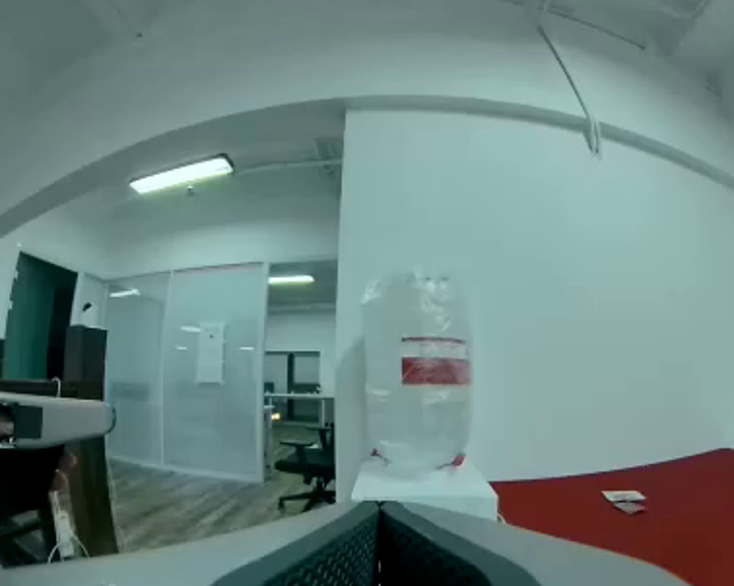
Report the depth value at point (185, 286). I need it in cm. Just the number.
311.7
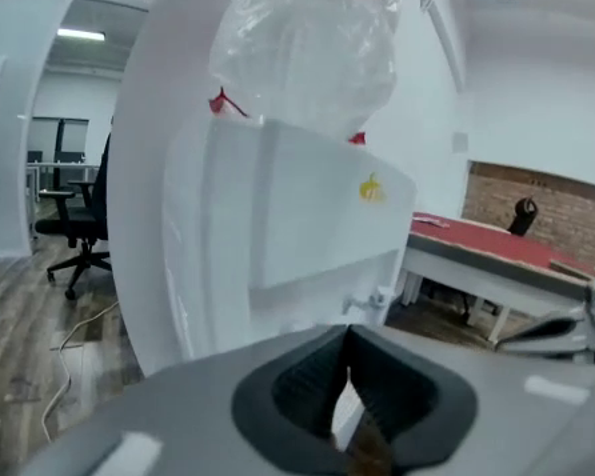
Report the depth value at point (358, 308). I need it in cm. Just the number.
28.6
